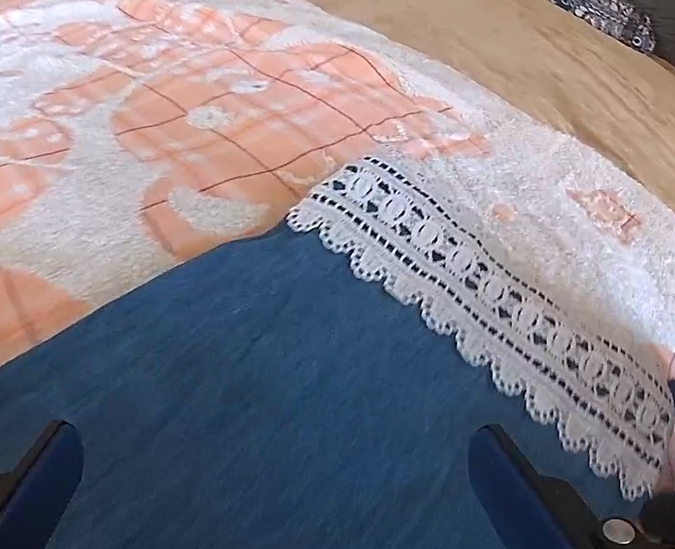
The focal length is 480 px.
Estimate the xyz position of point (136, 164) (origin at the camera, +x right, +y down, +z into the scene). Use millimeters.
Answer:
(-112, -64, 251)

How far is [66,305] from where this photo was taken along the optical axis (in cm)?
18.6

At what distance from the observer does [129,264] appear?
0.21 m

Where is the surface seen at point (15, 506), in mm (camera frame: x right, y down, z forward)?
(-57, 42, 64)

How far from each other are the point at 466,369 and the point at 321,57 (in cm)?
27.1

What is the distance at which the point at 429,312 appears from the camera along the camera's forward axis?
0.20 meters

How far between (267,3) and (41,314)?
399mm

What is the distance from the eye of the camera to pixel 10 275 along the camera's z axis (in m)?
0.19

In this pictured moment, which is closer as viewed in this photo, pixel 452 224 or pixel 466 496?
pixel 466 496

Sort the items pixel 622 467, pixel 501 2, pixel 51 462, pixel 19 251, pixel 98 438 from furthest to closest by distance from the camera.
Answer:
pixel 501 2, pixel 19 251, pixel 622 467, pixel 98 438, pixel 51 462

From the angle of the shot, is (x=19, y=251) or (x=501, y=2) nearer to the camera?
(x=19, y=251)

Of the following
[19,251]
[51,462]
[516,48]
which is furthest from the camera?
[516,48]

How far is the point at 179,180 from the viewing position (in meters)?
0.25

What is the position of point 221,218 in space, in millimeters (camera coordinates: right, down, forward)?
(-57, -28, 234)

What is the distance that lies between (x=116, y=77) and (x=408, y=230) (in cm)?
25.0

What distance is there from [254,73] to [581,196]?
0.25m

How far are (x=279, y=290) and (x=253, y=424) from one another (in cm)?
5.7

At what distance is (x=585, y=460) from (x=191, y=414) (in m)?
0.16

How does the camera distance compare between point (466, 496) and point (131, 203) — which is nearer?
point (466, 496)

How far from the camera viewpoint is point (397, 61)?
0.39m

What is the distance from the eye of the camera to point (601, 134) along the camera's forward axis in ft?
1.32

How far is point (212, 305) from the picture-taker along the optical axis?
0.19 metres

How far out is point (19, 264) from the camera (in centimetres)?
19.4
